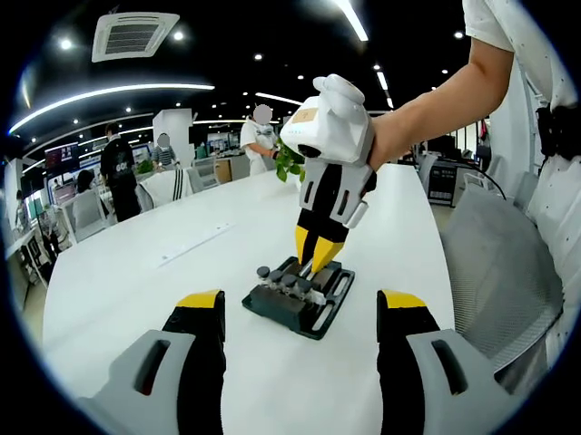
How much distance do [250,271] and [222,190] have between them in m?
0.825

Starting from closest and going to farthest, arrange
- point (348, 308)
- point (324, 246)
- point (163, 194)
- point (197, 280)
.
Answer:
1. point (324, 246)
2. point (348, 308)
3. point (197, 280)
4. point (163, 194)

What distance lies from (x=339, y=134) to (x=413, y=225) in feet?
1.492

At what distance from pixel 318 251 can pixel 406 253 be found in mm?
265

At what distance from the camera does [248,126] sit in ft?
5.173

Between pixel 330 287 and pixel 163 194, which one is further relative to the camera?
pixel 163 194

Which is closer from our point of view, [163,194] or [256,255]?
[256,255]

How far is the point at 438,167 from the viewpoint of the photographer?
2204 millimetres

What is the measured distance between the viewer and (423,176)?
1221mm

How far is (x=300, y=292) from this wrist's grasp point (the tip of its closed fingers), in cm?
12.0

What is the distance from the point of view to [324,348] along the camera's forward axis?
19.0 centimetres

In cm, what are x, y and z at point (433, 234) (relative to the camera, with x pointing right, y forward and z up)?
(36.0, 41.4, -6.3)

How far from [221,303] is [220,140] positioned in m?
6.665

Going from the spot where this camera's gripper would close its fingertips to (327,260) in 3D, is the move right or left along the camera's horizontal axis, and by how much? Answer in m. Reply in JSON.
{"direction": "right", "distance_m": 0.030}

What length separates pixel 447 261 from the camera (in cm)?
31.8

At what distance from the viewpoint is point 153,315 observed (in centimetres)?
22.1

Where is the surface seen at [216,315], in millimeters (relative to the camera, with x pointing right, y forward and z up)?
(-39, 77, -51)

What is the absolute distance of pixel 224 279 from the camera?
0.331m

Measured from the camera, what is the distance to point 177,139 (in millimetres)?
4479

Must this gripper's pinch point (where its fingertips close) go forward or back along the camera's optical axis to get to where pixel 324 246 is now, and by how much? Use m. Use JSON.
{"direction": "forward", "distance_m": 0.087}

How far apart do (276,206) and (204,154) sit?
3.484m

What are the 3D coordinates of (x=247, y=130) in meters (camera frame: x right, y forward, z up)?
(-0.444, 1.572, 0.709)

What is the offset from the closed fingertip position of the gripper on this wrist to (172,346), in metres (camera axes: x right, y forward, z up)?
(-0.051, -0.069, 0.007)

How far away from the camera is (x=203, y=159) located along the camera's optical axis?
2866mm

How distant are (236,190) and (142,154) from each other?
20.413ft

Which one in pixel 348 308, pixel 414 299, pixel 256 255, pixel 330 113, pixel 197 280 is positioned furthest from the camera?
pixel 256 255

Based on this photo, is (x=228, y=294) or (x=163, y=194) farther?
(x=163, y=194)
